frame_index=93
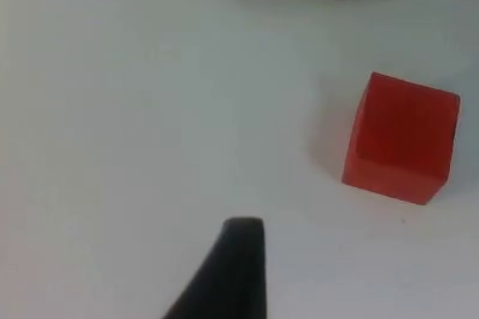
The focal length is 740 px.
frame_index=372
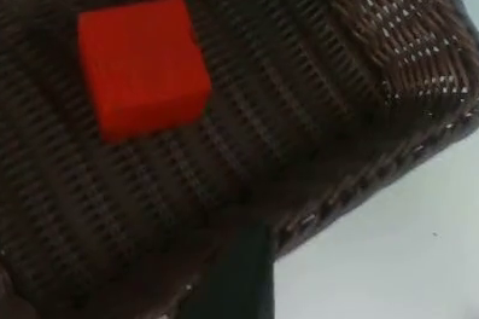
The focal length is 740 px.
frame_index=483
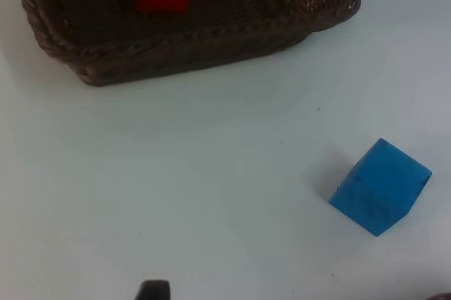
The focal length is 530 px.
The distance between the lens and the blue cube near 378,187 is 41.2 cm.
